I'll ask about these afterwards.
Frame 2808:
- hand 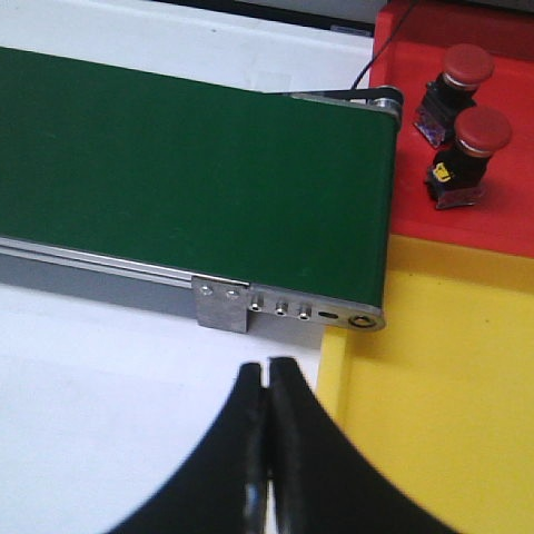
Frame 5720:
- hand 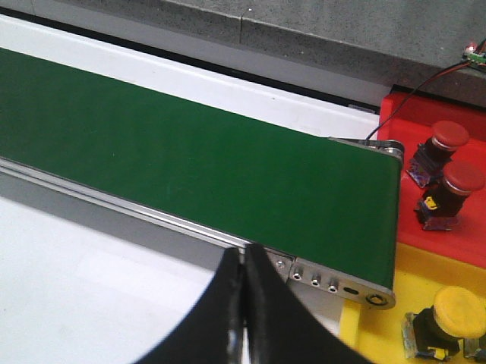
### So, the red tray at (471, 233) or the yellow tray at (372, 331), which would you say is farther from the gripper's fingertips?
the red tray

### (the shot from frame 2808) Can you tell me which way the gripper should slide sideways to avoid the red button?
left

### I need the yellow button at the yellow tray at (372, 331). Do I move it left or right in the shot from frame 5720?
left

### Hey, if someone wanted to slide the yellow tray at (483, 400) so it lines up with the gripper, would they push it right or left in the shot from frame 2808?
left

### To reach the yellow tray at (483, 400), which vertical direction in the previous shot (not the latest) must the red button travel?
down

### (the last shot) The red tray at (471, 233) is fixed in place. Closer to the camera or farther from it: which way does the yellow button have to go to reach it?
farther

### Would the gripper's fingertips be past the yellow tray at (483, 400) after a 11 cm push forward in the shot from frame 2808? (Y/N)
N

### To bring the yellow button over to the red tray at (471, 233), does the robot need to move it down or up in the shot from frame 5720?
up

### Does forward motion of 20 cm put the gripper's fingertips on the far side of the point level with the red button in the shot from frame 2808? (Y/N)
N

